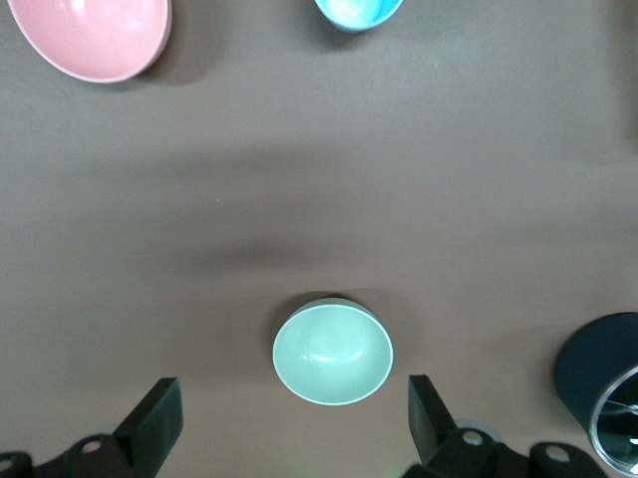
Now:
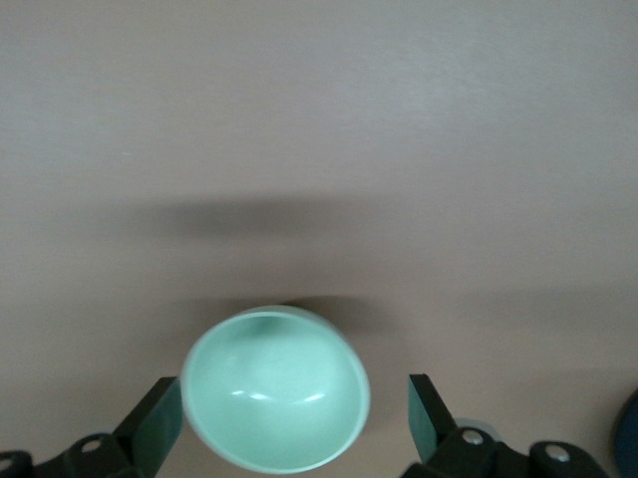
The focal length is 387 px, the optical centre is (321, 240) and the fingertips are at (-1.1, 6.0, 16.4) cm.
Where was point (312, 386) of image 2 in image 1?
[353, 348]
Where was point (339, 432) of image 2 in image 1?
[374, 376]
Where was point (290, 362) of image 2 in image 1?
[337, 334]
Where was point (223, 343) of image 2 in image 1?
[292, 326]
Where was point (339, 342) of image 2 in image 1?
[369, 318]
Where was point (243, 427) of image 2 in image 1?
[309, 379]
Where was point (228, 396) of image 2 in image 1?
[297, 360]
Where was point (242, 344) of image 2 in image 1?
[305, 325]
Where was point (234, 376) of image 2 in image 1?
[300, 347]
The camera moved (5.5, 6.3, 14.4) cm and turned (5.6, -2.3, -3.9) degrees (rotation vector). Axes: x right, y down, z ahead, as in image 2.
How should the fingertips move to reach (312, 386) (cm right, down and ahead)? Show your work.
Match in image 1: (353, 348)
Lens distortion: small
Corrected for the turn = (353, 348) rotated by (-5.6, 2.3, 3.9) degrees = (361, 393)
Disparity in x = 361 - 312 = 49 px
Pixels from centre = 361 - 321 = 40 px
Depth = (focal length · move right - pixels from centre · move ahead) / disparity = (387 · 5.5 - 40 · 14.4) / 49 = (2128.5 - 576) / 49 = 1552.5 / 49 = 31.7 cm
Right of the camera = (x - centre x) · depth / focal length = (312 - 321) · 31.7 / 387 = -0.7 cm
Down from the camera = (y - centre y) · depth / focal length = (386 - 240) · 31.7 / 387 = 12.0 cm
From the fingertips = (right, down, depth) - fingertips = (-0.7, 12.0, 31.7) - (-1.1, 6.0, 16.4) = (0.4, 6.0, 15.3) cm
If I closed now, would that point be between the fingertips? no
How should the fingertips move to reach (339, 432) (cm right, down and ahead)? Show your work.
Match in image 1: (374, 376)
Lens distortion: small
Corrected for the turn = (374, 376) rotated by (-5.6, 2.3, 3.9) degrees = (381, 425)
Disparity in x = 381 - 339 = 42 px
Pixels from centre = 381 - 321 = 60 px
Depth = (focal length · move right - pixels from centre · move ahead) / disparity = (387 · 5.5 - 60 · 14.4) / 42 = (2128.5 - 864) / 42 = 1264.5 / 42 = 30.1 cm
Right of the camera = (x - centre x) · depth / focal length = (339 - 321) · 30.1 / 387 = 1.4 cm
Down from the camera = (y - centre y) · depth / focal length = (432 - 240) · 30.1 / 387 = 14.9 cm
From the fingertips = (right, down, depth) - fingertips = (1.4, 14.9, 30.1) - (-1.1, 6.0, 16.4) = (2.5, 8.9, 13.7) cm
If I closed now, would that point be between the fingertips? no
